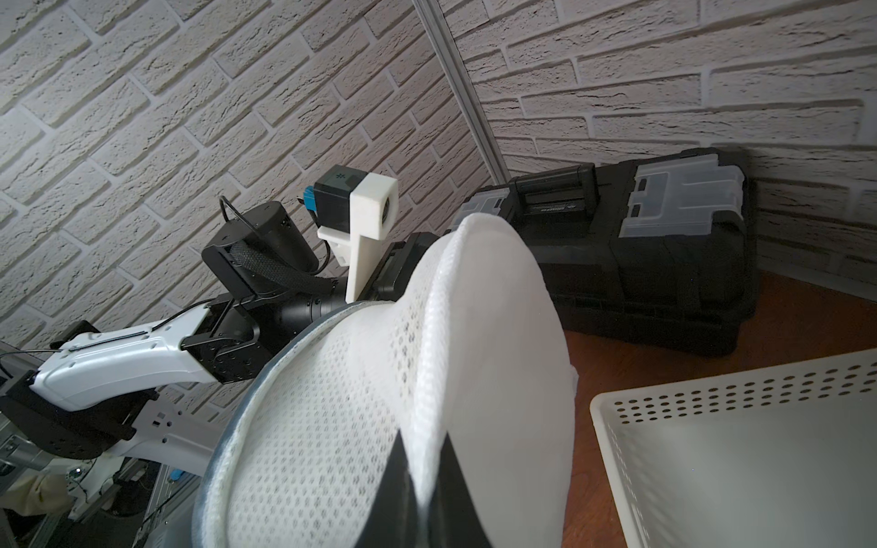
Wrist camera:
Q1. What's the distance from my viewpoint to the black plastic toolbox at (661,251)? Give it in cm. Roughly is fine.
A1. 34 centimeters

